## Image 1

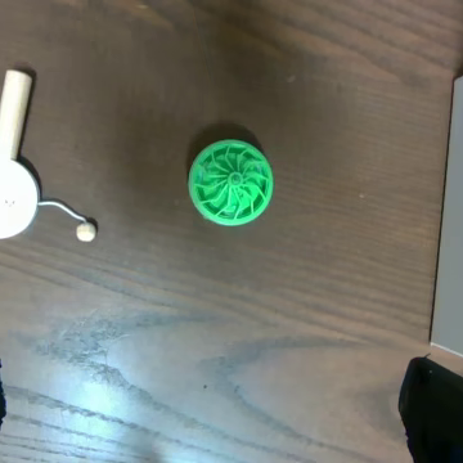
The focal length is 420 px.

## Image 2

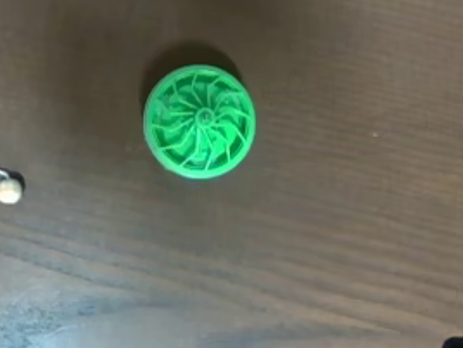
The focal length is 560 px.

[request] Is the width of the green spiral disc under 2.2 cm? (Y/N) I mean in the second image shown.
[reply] N.
